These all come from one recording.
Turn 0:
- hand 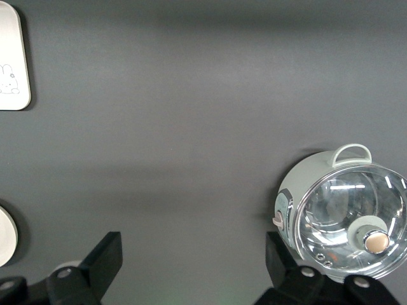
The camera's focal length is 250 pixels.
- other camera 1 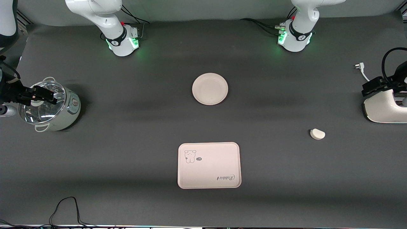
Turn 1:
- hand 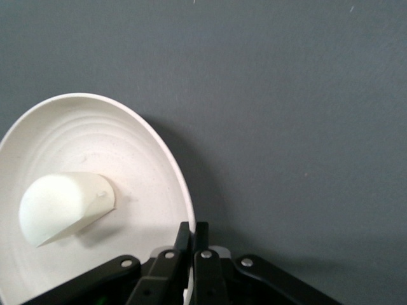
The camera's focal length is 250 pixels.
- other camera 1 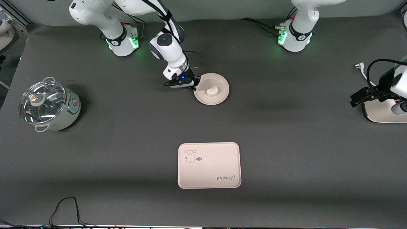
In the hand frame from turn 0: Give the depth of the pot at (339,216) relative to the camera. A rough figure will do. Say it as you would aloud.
Fifty-five centimetres
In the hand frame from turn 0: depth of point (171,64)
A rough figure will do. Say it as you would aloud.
Fifty-three centimetres
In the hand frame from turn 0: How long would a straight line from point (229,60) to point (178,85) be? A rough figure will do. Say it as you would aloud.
Twelve centimetres
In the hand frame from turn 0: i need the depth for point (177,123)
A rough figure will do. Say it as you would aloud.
Fifty-six centimetres
